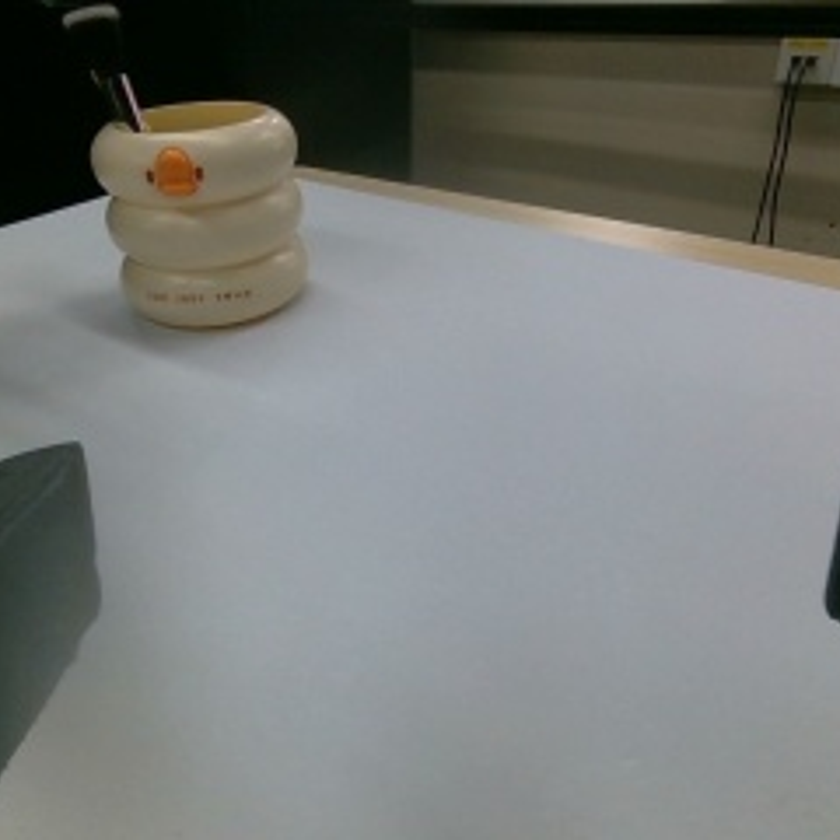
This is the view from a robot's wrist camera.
- What's the actual width across the cup located at column 197, row 218?
- The width across the cup located at column 197, row 218 works out to 9.5 cm.
- So how far away from us is the cup located at column 197, row 218 in this picture?
- The cup located at column 197, row 218 has a depth from the camera of 35.8 cm.
